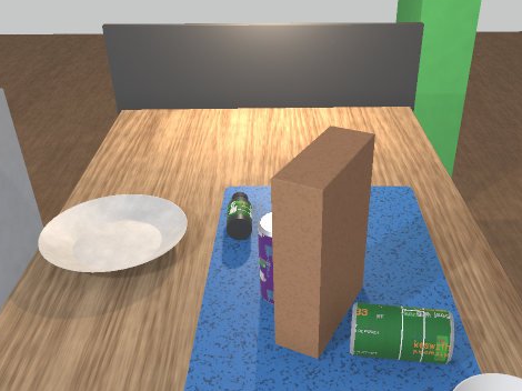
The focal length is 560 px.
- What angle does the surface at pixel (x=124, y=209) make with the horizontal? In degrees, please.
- 32°.
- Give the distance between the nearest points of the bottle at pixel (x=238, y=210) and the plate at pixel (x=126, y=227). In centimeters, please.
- 6cm.
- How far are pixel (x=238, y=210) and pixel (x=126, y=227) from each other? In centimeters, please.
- 20cm.
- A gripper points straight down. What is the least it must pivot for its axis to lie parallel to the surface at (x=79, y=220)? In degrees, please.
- 58°.
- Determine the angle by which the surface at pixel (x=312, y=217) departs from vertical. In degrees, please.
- 0°.
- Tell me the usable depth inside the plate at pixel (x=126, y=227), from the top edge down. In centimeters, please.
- 3cm.
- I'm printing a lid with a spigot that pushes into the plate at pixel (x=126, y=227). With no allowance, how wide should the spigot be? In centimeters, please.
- 23cm.
